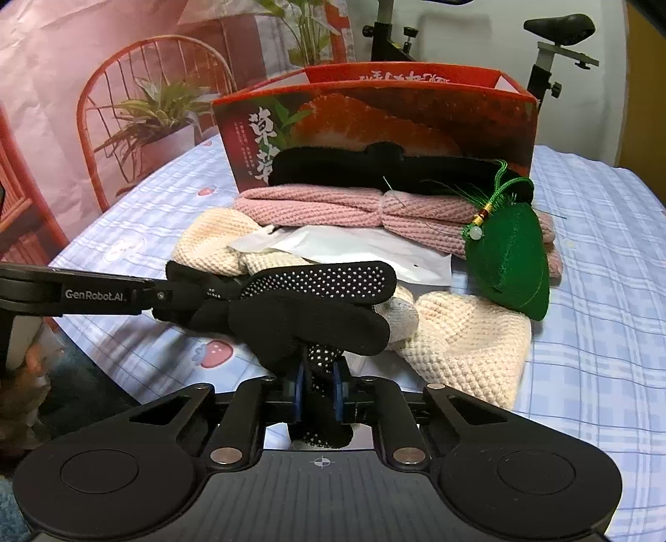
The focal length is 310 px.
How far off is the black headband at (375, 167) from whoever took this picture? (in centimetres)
Approx. 22.1 centimetres.
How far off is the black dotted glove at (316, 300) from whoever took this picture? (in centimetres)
Approx. 14.1 centimetres.
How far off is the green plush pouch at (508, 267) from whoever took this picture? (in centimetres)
Approx. 13.7 centimetres.
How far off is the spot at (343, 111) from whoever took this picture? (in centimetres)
Approx. 22.6 centimetres.
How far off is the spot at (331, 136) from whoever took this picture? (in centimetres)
Approx. 24.8 centimetres.
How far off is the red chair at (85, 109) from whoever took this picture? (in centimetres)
Approx. 41.1 centimetres.
